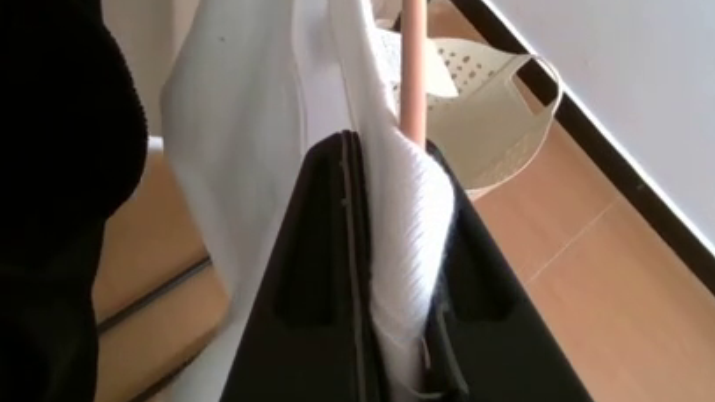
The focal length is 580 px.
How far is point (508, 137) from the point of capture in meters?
1.306

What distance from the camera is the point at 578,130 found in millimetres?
1601

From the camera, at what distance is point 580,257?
4.820 feet

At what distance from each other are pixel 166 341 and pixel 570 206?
107.0 centimetres

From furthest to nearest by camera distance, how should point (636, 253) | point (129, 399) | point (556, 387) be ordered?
1. point (636, 253)
2. point (129, 399)
3. point (556, 387)

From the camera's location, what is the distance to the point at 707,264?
149.1 cm

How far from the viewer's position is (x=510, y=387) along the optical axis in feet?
0.256

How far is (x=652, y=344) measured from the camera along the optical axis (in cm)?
139.2

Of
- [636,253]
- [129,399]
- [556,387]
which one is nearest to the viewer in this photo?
[556,387]

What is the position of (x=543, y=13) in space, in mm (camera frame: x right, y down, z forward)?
(493, -499, 1504)

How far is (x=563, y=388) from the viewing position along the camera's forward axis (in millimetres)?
77

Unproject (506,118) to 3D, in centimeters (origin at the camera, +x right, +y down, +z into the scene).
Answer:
(34.5, -19.2, 132.7)

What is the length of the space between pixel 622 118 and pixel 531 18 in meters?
0.358

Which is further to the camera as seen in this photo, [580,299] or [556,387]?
[580,299]

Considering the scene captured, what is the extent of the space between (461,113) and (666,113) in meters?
0.498

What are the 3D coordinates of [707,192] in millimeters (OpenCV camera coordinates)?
(858, -23, 1425)

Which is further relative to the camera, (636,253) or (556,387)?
(636,253)

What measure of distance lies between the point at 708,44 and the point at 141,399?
1.389 meters

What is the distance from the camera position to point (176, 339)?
1.169m

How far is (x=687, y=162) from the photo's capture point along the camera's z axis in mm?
1421

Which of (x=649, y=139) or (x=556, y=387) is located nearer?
(x=556, y=387)

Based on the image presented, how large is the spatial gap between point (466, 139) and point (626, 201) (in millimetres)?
545

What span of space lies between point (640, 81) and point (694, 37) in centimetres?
16.9
